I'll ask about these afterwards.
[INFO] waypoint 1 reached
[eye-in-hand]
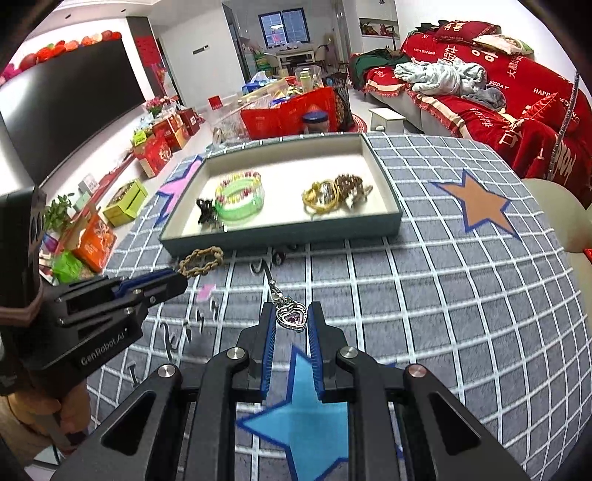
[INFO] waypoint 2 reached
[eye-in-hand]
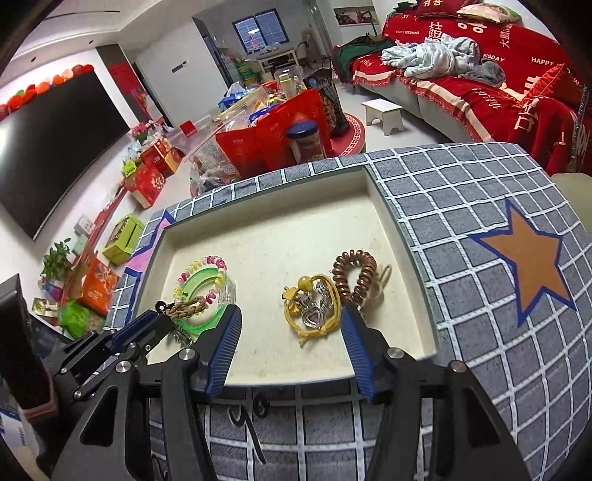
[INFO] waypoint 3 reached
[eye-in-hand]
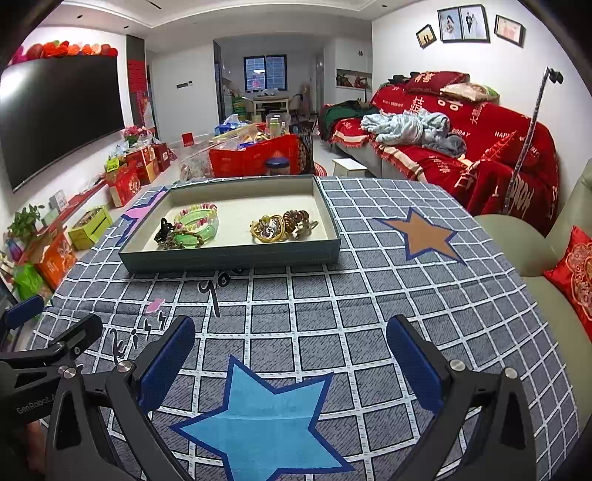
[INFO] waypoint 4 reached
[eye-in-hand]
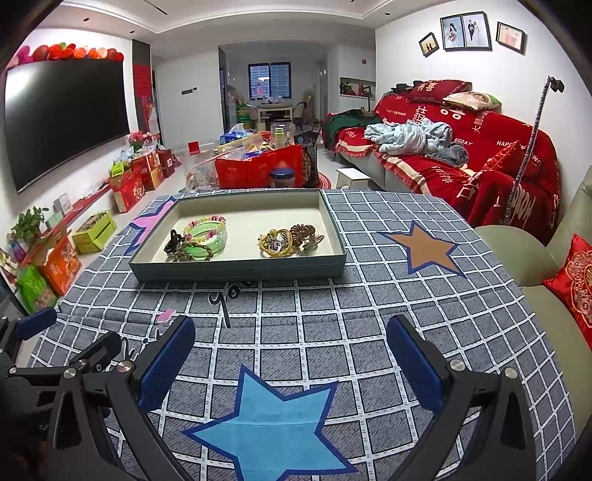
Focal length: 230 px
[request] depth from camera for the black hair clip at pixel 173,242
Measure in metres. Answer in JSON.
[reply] {"answer_m": 0.315}
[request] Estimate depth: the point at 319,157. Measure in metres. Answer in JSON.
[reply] {"answer_m": 2.886}
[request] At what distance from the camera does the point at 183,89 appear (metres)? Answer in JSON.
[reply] {"answer_m": 3.378}
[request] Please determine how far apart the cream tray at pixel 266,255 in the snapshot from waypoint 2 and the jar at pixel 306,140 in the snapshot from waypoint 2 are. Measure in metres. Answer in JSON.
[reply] {"answer_m": 0.461}
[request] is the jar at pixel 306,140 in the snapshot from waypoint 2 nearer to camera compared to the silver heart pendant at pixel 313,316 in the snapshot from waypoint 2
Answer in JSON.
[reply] {"answer": false}
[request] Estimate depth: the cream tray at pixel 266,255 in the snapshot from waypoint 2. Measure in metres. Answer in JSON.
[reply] {"answer_m": 0.248}
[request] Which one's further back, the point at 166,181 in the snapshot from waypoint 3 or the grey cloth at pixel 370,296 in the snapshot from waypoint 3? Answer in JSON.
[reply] {"answer": "point at 166,181 in the snapshot from waypoint 3"}
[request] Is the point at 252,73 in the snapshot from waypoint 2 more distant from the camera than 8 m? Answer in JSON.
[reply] {"answer": false}
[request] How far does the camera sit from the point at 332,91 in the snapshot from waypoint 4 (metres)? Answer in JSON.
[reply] {"answer_m": 3.915}
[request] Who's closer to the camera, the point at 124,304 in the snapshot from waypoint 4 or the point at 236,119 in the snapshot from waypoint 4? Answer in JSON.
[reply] {"answer": "point at 124,304 in the snapshot from waypoint 4"}
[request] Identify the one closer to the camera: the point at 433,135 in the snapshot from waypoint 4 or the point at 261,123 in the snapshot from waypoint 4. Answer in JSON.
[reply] {"answer": "point at 433,135 in the snapshot from waypoint 4"}
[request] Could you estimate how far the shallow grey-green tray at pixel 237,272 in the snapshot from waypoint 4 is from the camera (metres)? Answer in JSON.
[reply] {"answer_m": 0.270}
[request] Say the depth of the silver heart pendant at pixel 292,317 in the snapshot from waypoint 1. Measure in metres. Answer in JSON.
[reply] {"answer_m": 0.132}
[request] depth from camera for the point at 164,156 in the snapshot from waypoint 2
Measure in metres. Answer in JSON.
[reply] {"answer_m": 2.048}
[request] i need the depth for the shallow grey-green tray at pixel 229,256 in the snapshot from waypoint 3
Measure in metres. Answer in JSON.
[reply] {"answer_m": 0.254}
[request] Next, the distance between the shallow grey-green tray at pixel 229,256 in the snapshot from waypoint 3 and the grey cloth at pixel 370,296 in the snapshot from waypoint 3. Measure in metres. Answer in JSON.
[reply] {"answer_m": 0.162}
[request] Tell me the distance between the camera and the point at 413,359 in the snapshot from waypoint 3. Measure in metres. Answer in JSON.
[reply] {"answer_m": 0.075}
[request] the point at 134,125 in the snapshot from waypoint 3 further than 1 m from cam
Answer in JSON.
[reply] {"answer": true}
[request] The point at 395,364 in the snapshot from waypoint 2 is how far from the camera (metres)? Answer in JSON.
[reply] {"answer_m": 0.068}
